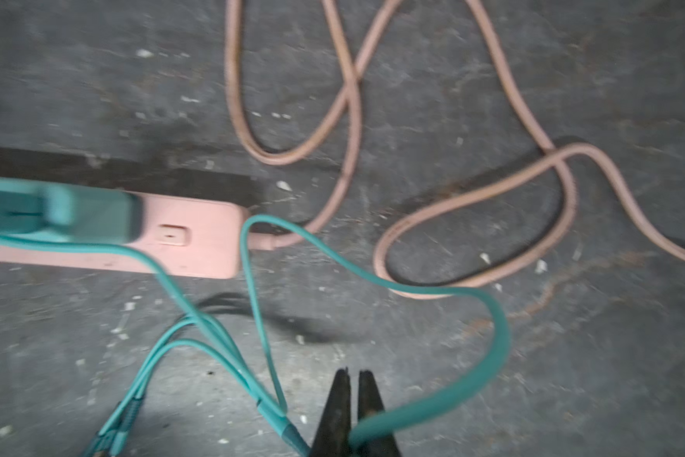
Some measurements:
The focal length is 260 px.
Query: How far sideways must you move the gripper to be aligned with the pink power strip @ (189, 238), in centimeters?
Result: 10.2 centimetres to the left
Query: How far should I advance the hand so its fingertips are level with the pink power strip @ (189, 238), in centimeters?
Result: approx. 7.4 centimetres
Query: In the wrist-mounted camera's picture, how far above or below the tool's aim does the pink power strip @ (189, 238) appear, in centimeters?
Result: 1.6 centimetres up
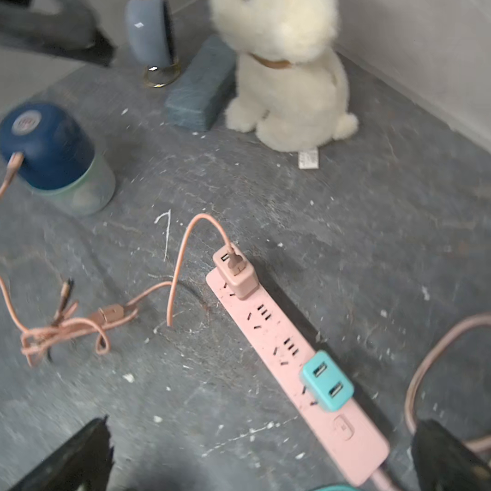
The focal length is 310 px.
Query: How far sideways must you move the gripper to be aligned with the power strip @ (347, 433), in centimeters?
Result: 6.8 centimetres to the right
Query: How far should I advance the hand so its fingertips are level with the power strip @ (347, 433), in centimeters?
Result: approx. 11.6 centimetres
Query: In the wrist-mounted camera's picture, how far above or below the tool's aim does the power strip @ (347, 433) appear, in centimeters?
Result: 16.2 centimetres down
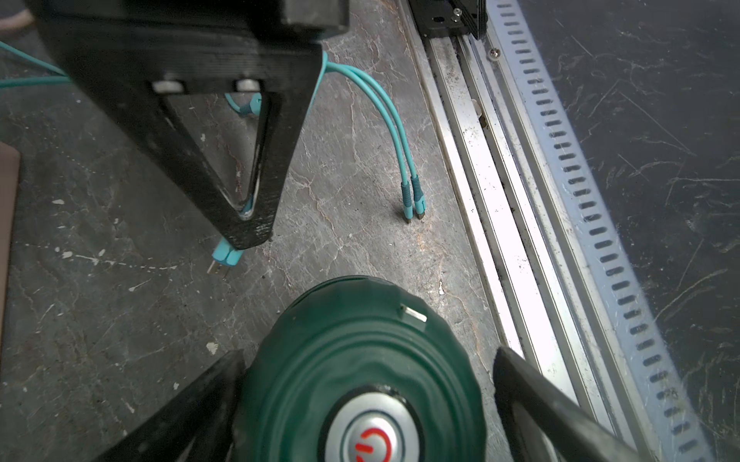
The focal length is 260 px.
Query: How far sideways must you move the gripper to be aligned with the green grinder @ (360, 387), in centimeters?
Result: 0.2 centimetres to the left
